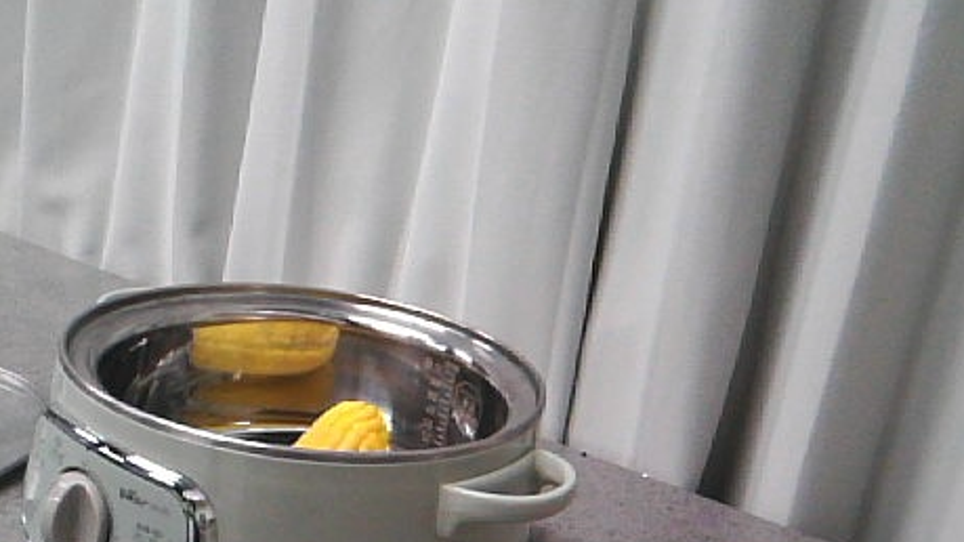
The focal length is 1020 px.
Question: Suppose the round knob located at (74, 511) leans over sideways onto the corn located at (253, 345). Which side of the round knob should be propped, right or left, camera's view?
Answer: right

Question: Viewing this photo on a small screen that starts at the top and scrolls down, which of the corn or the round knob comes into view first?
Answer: the corn

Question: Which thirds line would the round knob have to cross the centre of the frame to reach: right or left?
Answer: right

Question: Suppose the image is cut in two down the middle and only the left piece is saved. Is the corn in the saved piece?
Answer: yes

